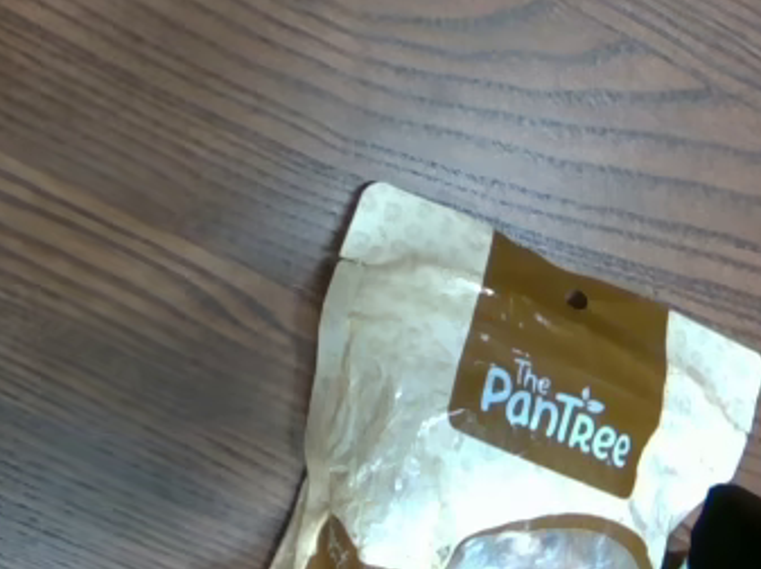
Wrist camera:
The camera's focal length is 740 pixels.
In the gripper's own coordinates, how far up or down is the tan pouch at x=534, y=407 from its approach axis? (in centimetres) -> You'd move 6.2 centimetres down.
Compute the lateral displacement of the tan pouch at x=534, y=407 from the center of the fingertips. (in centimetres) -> That's 6.0 centimetres right.
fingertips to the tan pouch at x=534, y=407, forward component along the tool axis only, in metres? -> The tan pouch at x=534, y=407: 0.104 metres.
